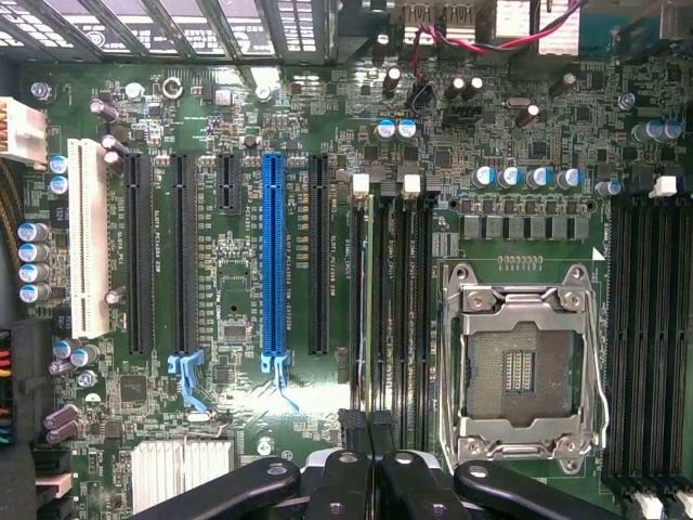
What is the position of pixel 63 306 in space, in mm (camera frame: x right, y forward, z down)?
(-131, 197, 19)

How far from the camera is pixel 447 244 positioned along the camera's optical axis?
0.664 ft

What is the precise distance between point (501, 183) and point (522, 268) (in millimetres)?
42

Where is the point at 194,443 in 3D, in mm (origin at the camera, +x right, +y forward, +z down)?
(-71, 198, 83)

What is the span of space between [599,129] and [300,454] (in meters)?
0.213

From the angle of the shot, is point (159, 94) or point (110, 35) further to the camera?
point (159, 94)

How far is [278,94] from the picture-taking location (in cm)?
19.7

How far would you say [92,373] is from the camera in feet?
0.654

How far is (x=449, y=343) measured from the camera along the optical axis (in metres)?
0.203

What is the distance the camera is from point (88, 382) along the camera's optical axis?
199 mm

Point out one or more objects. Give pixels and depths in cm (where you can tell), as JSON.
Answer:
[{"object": "processor socket", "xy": [527, 368], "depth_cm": 20.4}, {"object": "ram", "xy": [369, 293]}]

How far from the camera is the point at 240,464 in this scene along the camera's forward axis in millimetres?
204

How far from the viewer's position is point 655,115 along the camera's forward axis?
204 mm

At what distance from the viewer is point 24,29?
166mm

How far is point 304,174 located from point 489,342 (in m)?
0.118

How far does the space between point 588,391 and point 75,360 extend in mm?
242

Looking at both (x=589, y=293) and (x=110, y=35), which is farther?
(x=589, y=293)
